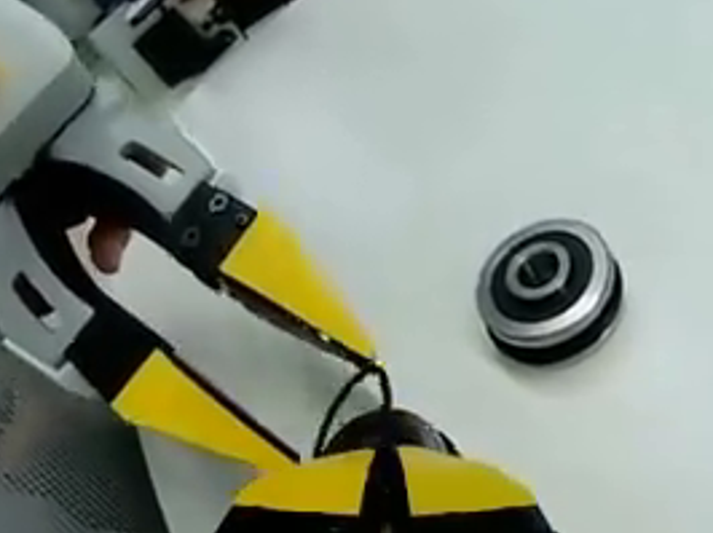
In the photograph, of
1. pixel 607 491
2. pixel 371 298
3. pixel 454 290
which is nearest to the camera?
pixel 607 491

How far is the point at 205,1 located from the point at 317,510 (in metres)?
3.574

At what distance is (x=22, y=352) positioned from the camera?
0.472 ft

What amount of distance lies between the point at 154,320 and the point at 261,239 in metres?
0.186

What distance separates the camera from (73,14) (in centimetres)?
399.4

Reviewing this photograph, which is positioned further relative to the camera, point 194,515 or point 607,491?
point 194,515

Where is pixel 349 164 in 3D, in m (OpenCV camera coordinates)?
(-0.003, -0.052, 0.290)

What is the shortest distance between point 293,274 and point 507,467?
0.258 feet

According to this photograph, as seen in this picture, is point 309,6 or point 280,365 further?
point 309,6

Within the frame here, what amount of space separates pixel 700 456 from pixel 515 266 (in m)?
0.076

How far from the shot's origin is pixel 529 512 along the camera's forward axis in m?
0.080

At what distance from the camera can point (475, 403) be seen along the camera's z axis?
16.6cm

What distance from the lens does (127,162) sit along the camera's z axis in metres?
0.162

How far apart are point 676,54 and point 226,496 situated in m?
0.250

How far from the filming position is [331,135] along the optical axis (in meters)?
0.324

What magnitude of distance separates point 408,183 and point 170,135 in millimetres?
119

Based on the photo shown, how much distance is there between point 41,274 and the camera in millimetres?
152

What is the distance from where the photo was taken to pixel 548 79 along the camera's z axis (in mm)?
239

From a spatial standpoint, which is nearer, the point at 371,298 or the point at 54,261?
the point at 54,261

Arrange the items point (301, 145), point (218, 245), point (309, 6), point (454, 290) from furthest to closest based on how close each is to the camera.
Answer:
point (309, 6) → point (301, 145) → point (454, 290) → point (218, 245)

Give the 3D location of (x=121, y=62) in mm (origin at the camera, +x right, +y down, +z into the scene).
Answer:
(-1475, -1227, 3164)

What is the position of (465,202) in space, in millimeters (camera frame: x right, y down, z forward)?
(43, -25, 223)

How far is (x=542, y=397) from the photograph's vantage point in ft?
0.503
